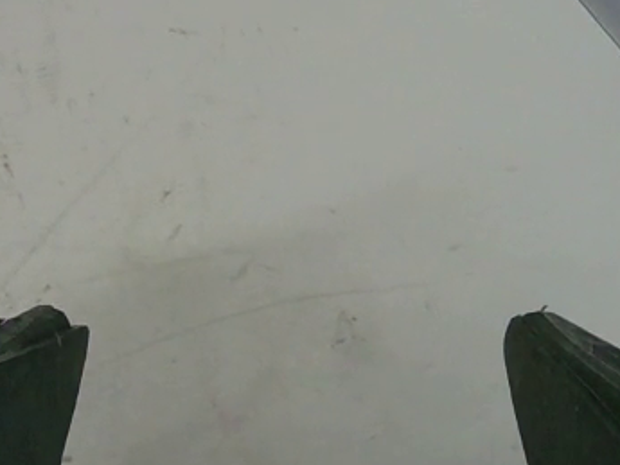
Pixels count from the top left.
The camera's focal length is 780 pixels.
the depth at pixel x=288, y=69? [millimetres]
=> 309 millimetres
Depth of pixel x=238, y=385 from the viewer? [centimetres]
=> 24.0 centimetres
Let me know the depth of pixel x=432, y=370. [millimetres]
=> 253 millimetres
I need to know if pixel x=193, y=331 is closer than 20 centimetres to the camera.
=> no
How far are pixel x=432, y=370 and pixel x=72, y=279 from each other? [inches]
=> 4.7 inches
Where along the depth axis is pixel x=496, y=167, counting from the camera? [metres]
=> 0.301 metres
